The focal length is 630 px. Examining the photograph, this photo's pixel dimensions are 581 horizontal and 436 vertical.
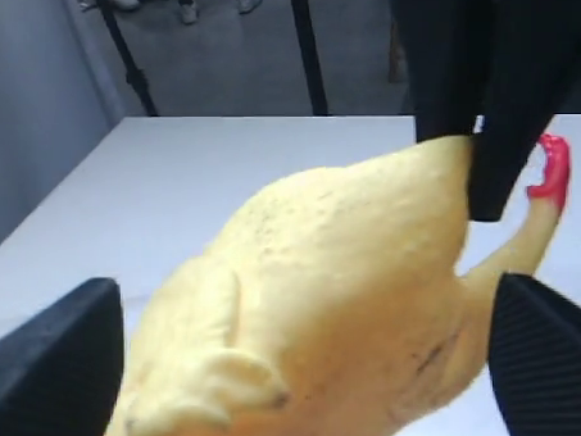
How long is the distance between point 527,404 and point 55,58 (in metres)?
1.014

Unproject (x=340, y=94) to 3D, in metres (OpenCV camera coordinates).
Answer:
(0.201, -0.497, 2.505)

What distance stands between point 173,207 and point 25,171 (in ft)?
1.028

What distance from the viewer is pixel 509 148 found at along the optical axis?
0.525ft

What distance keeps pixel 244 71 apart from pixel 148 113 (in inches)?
60.79

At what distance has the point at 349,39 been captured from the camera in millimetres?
2922

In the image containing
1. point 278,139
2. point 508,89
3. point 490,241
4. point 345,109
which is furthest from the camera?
point 345,109

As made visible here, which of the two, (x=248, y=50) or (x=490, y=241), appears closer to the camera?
(x=490, y=241)

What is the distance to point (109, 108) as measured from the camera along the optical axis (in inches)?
43.45

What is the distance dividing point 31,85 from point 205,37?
225.3 cm

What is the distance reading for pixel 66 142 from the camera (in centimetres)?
100.7

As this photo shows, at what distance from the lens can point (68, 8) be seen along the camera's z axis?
1015 millimetres

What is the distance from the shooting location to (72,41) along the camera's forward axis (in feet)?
3.373

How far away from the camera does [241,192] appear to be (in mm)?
738

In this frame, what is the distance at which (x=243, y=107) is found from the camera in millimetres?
2447

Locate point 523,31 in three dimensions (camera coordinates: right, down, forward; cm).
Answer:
(5.8, -4.6, 15.4)

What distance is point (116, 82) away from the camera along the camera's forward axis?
1.125 meters

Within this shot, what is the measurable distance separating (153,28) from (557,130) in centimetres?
291.8

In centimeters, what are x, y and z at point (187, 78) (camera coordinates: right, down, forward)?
(-44.8, -60.8, 273.7)

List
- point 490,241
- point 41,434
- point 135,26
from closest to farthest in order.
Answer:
point 41,434, point 490,241, point 135,26

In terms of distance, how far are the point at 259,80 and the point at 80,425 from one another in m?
2.579

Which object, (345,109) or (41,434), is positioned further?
(345,109)

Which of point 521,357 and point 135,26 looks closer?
point 521,357
